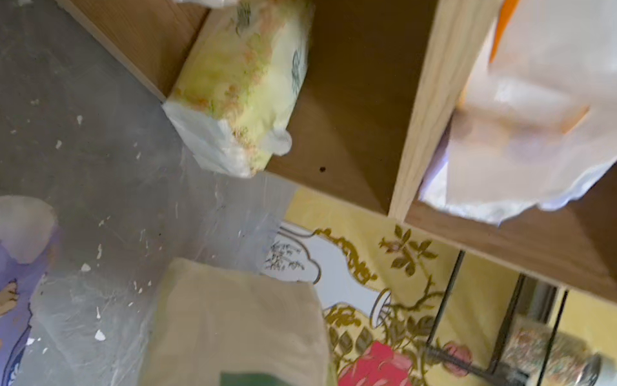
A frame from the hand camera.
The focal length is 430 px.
- So is the point at (520, 22) further from the camera than 6 cm, would you say? (yes/no)
- yes
- depth of the point at (290, 35)
I need it in cm. Tell me briefly.
- From where the picture was taken, the point at (290, 35) is about 26.5 cm away.
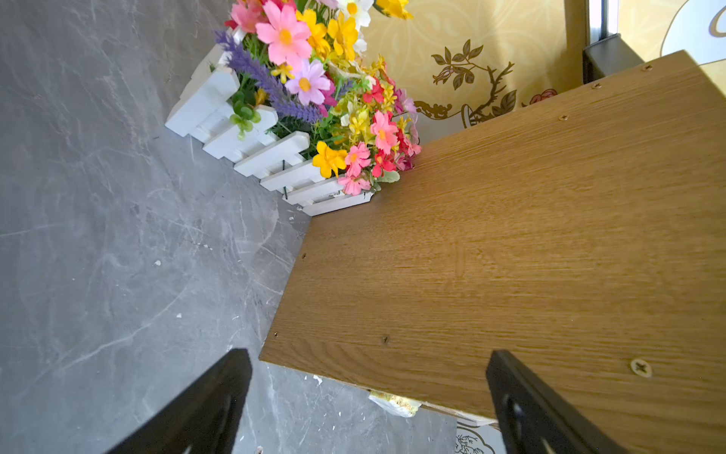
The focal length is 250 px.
- So is the point at (285, 93) further from the camera than 13 cm, would you say? (yes/no)
- yes
- depth of the point at (518, 295)
I need it in cm. Tell me briefly.
- From where the picture was taken, the point at (518, 295) is about 17.7 cm away.
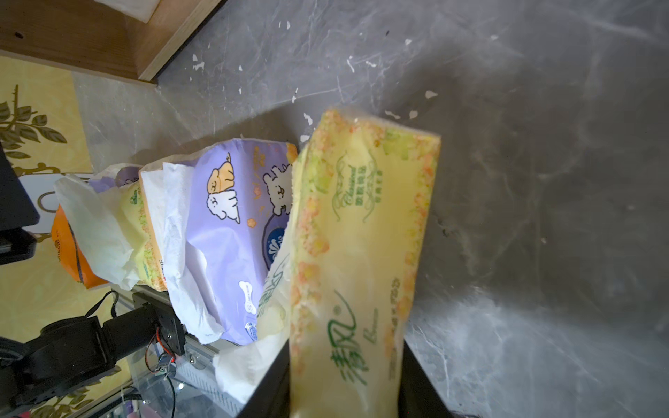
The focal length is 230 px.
- So is the point at (145, 83) further from the camera than 60 cm, would you say? (yes/no)
- no
- depth of the point at (182, 270)
I need it in cm. Tell me briefly.
- From where the picture was taken, the point at (182, 270) is about 16.1 cm away.
